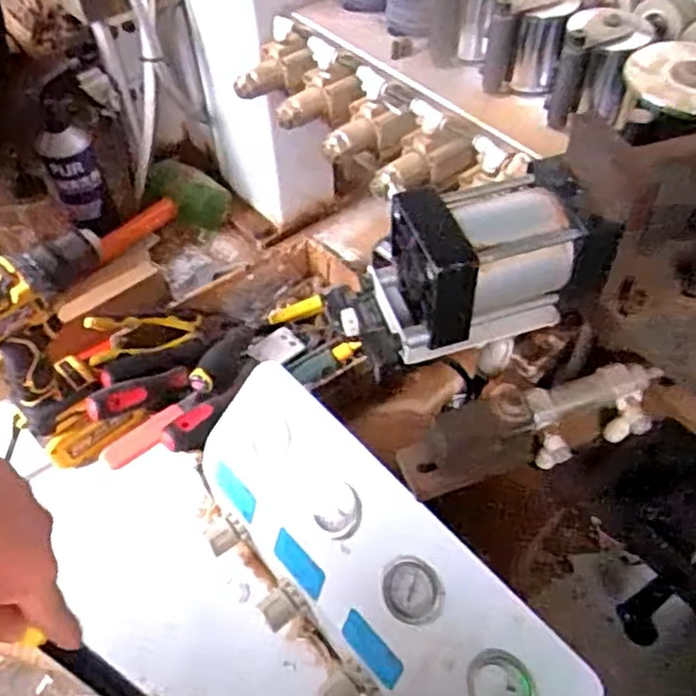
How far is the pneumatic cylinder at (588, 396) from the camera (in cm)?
44.8
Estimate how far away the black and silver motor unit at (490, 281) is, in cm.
44.6
